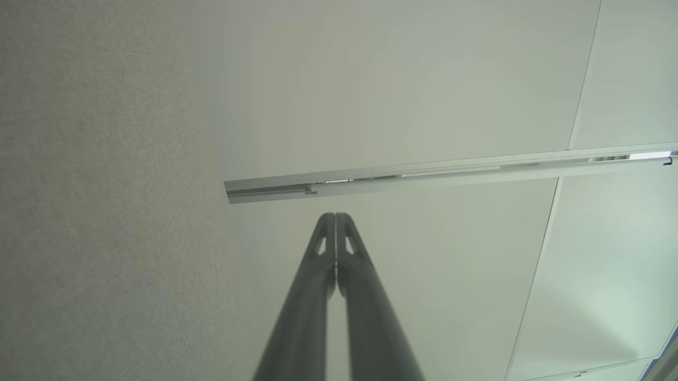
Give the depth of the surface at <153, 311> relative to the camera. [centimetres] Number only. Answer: 19.8
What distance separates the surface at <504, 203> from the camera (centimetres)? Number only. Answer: 78.2
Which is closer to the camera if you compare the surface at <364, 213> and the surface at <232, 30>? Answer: surface at <232, 30>
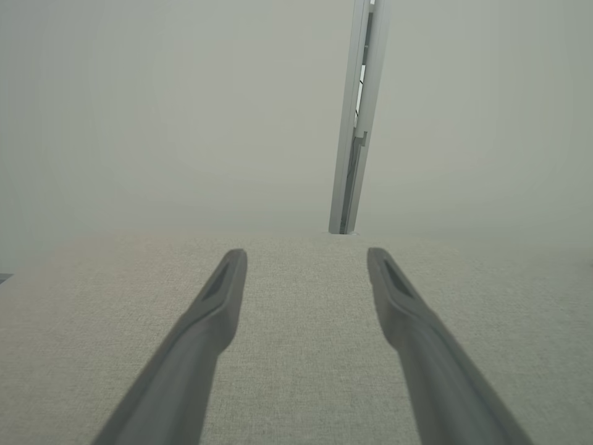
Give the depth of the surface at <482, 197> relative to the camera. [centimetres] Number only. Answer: 75.9
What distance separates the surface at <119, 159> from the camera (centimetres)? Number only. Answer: 71.0
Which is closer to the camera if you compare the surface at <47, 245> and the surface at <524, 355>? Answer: surface at <524, 355>
